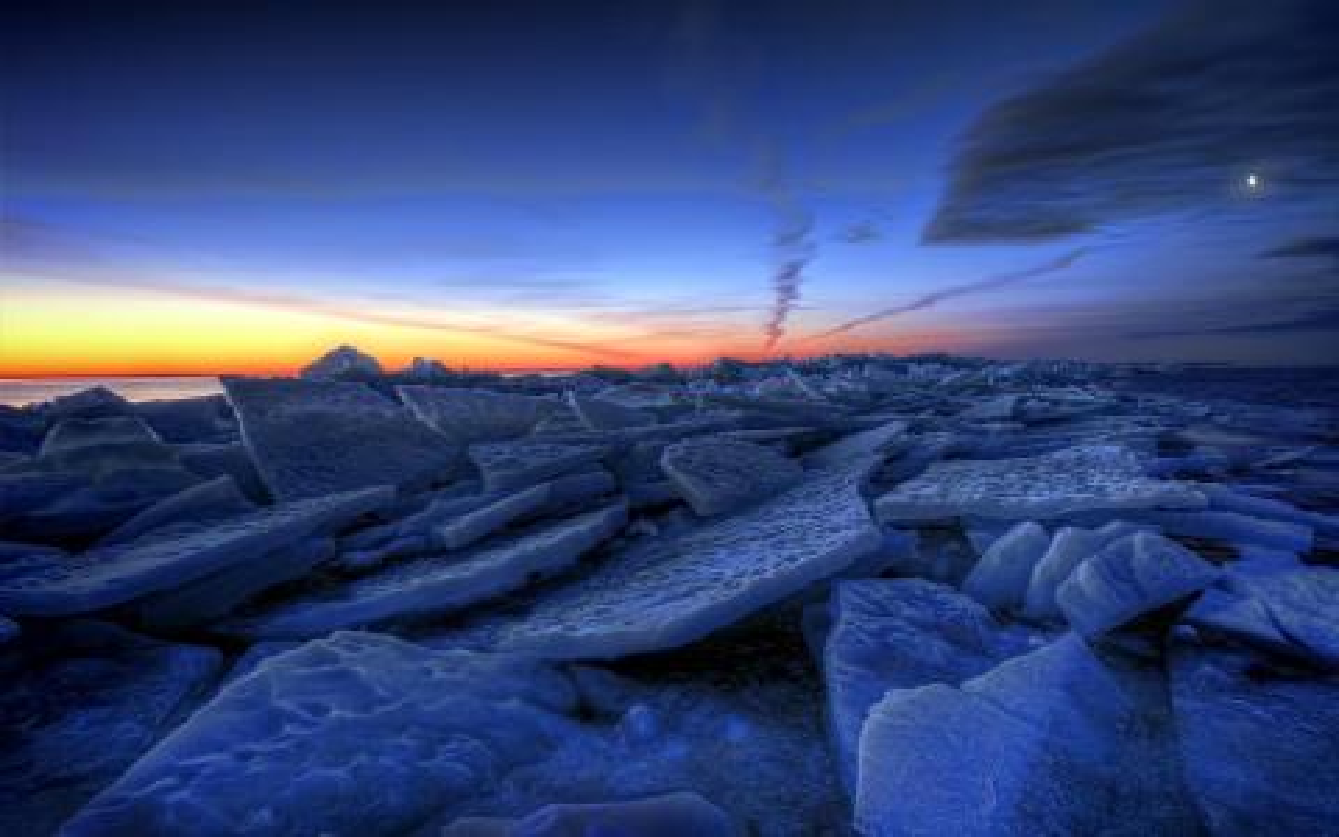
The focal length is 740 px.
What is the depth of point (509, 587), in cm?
249.7
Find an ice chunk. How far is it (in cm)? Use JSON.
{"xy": [696, 576], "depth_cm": 230.5}
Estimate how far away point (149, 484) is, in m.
3.165
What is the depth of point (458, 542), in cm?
274.0
